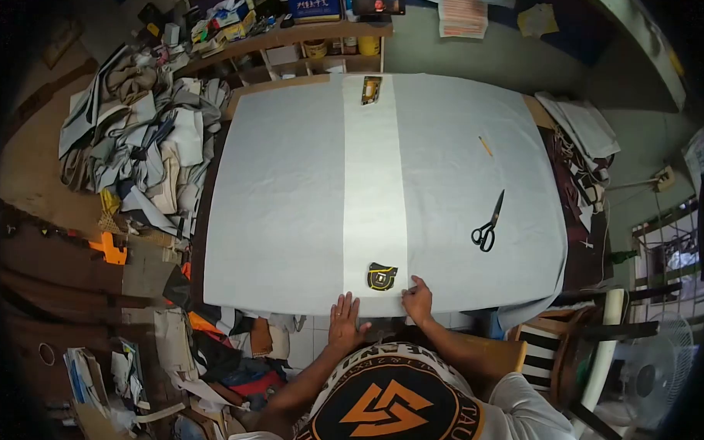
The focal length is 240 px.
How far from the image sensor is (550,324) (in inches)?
25.30

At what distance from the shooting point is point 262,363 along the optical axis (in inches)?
46.48

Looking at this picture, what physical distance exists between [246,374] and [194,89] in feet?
4.95

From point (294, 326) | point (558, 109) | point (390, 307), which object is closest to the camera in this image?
point (390, 307)

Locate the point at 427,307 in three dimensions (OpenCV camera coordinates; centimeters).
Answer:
(19.3, 22.6, 56.1)

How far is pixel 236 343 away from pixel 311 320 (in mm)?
515

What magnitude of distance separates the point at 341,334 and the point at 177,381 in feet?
3.81

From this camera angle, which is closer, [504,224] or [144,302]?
[504,224]

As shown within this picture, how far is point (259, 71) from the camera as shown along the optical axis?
0.93 meters

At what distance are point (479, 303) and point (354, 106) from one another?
86.8 centimetres

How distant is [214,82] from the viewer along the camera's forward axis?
867 millimetres

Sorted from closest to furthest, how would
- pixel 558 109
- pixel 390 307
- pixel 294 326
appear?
pixel 390 307 < pixel 558 109 < pixel 294 326

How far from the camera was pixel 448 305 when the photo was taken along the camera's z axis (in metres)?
0.67

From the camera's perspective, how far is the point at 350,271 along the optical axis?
2.303 feet

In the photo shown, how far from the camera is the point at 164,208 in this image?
2.194 feet

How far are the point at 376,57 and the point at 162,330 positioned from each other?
172.7 centimetres

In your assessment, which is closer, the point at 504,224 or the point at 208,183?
the point at 504,224

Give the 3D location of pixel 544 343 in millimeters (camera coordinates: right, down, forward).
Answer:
(774, 489, 616)

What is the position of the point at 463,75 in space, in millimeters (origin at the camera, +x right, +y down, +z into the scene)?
(510, -672, 857)

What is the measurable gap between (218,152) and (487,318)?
1469 millimetres

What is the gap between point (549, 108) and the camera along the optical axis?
825 mm

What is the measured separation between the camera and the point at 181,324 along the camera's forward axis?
0.93m

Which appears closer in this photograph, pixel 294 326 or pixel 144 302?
pixel 144 302
